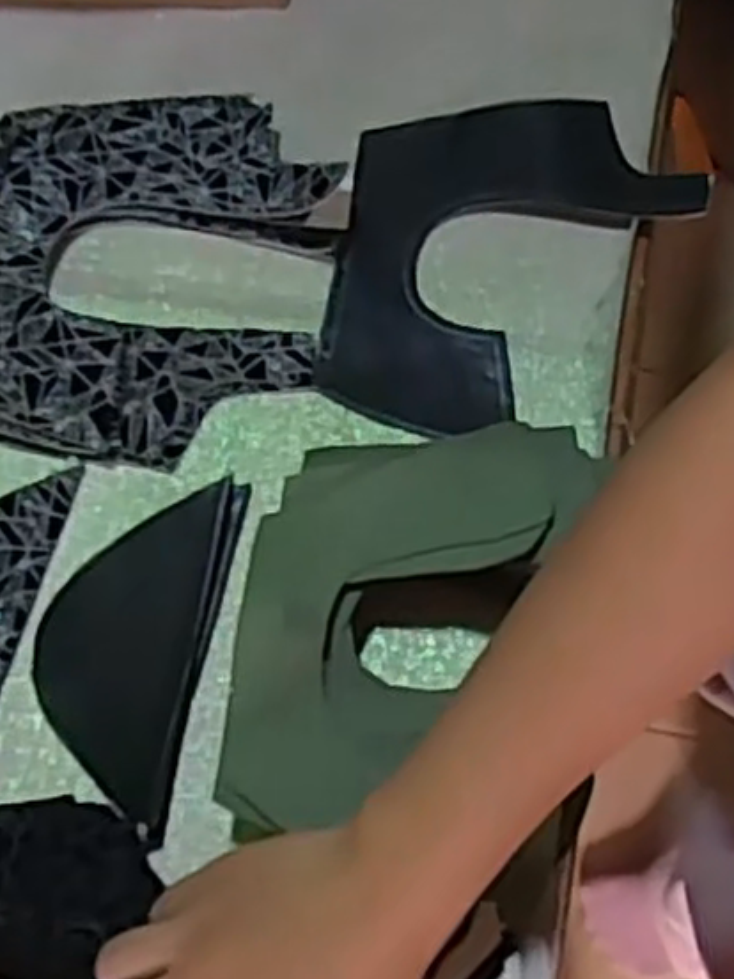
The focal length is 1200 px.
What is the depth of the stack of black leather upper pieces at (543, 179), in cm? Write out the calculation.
Edges: (350, 199), (710, 199)
Physical span ≈ 17.5 cm
Span in the image = 710 - 350 = 360 px
Distance from the camera = focal length · physical span / span in the image = 1200 · 17.5 / 360 = 58.3 cm
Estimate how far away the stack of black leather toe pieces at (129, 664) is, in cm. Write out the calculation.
Edges: (229, 478), (141, 836)
Physical span ≈ 15.4 cm
Span in the image = √((229 - 141)² + (836 - 478)²) = 369 px
Distance from the camera = focal length · physical span / span in the image = 1200 · 15.4 / 369 = 50.1 cm
